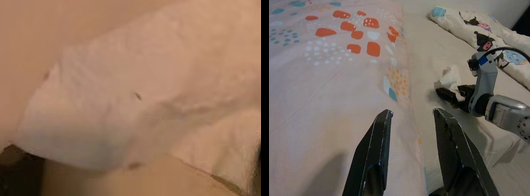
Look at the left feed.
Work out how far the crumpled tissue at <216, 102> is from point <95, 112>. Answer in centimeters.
Approx. 3.2 cm.

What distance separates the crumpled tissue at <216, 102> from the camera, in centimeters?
Approx. 9.9 cm.

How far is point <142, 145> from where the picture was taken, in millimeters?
Approx. 94 mm.

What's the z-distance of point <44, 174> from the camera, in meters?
Approx. 0.095 m.

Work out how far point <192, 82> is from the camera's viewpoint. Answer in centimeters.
Approx. 9.5 cm.

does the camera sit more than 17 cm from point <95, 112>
No.

